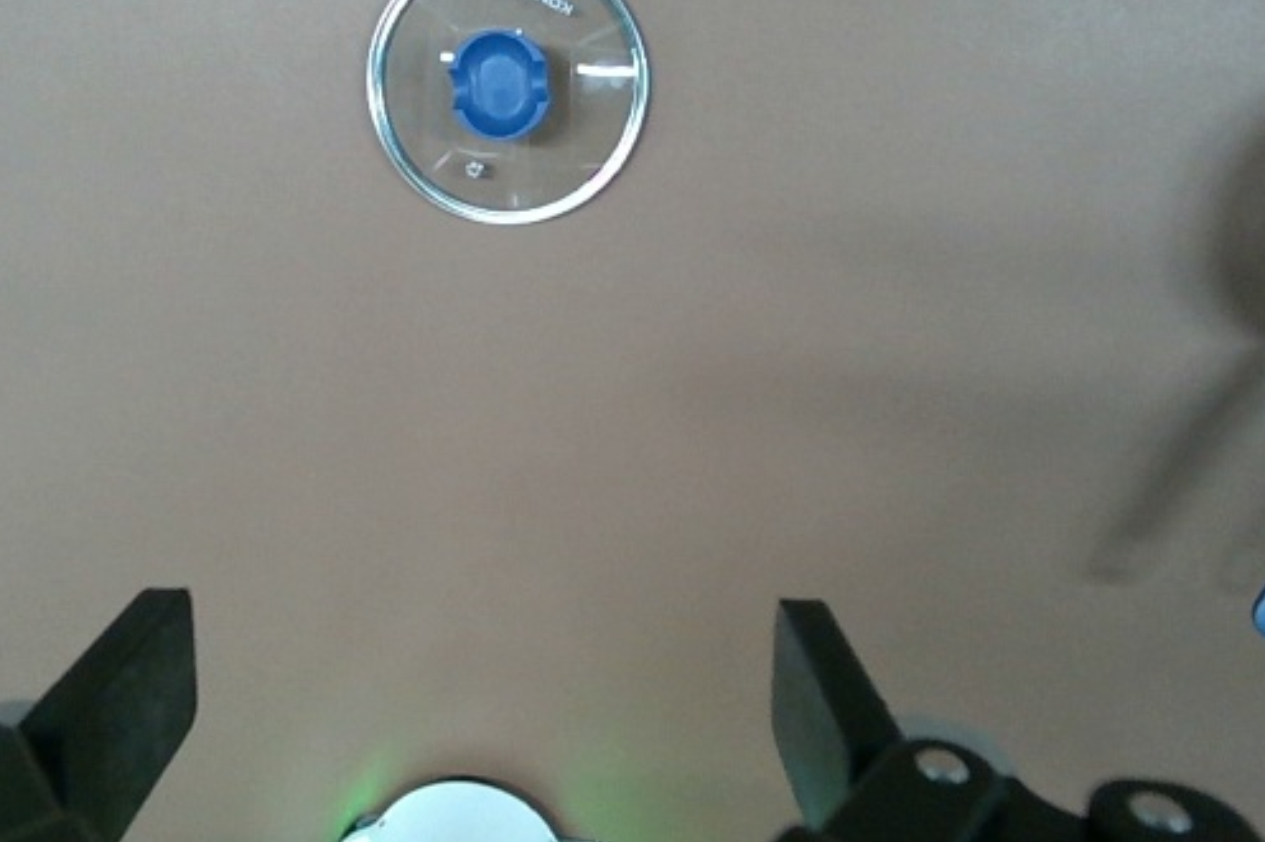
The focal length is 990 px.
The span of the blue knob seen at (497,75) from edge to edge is 0.052 m.
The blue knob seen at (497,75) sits 0.555 m from the camera.
